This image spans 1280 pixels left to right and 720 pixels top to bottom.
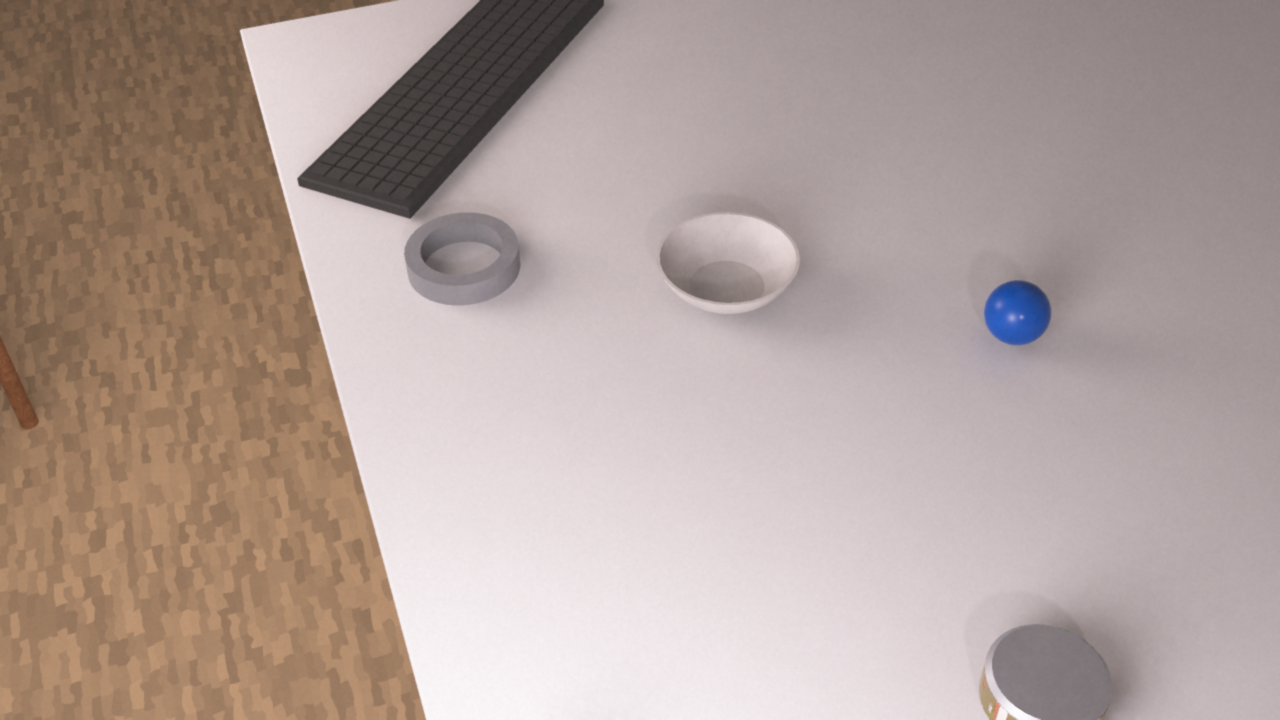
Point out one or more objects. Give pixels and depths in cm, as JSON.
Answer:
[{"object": "ball", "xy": [1017, 312], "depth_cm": 120.0}, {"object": "can", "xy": [1044, 676], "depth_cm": 95.9}]

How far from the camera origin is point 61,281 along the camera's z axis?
2.531 m

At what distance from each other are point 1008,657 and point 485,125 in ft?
2.575

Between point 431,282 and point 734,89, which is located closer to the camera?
point 431,282

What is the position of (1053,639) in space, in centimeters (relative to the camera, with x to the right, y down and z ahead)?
(28.6, 19.4, 98.0)

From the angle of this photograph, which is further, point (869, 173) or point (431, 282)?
point (869, 173)

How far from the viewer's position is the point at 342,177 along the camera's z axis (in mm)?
1401

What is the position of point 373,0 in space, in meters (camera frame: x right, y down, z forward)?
(-0.605, -0.816, 3.211)

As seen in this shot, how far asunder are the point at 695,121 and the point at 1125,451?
1.894ft

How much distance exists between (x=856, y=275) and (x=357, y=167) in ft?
1.659

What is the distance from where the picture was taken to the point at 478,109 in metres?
1.480

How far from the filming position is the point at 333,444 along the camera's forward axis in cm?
224.0

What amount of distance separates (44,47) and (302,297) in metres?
1.088

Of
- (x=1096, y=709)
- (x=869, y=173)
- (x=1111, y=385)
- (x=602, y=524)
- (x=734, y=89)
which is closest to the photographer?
(x=1096, y=709)

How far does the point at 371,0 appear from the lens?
10.535 feet

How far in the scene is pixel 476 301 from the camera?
1.287 meters

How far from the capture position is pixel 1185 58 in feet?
5.117

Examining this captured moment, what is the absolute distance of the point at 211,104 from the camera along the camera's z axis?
2.923 metres
